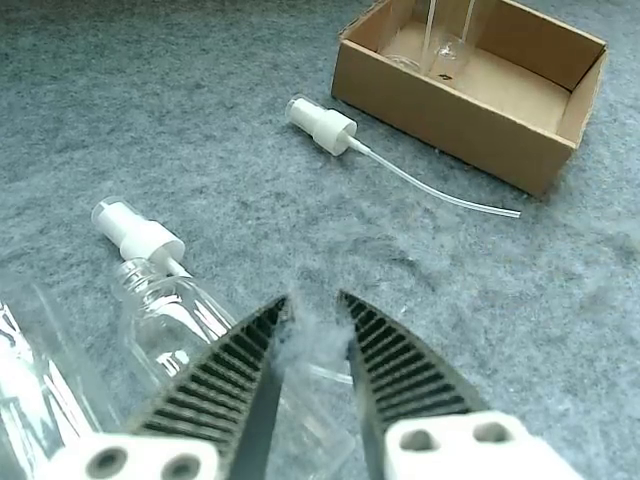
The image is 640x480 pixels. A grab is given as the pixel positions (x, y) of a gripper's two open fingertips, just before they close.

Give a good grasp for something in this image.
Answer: [[86, 285], [206, 245]]

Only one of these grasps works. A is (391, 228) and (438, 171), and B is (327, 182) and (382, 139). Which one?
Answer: B

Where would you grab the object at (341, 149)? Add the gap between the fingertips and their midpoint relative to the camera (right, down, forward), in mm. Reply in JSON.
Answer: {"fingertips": [[311, 169], [370, 126]], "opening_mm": 59, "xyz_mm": [14, -55, 274]}

